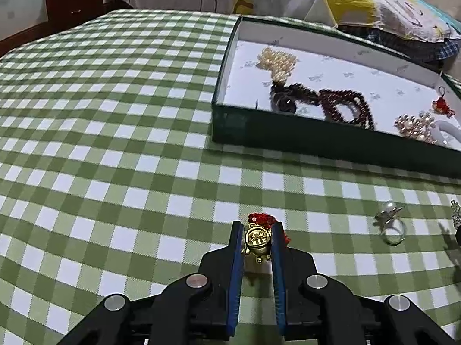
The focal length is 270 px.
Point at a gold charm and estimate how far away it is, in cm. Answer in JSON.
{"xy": [256, 240], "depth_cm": 12.1}
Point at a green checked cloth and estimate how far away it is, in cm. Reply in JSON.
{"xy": [76, 179], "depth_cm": 14.9}
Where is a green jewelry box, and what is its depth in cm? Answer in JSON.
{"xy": [395, 86], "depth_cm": 32.1}
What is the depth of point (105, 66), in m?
0.25
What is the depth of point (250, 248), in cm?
11.9
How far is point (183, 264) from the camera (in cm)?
13.0
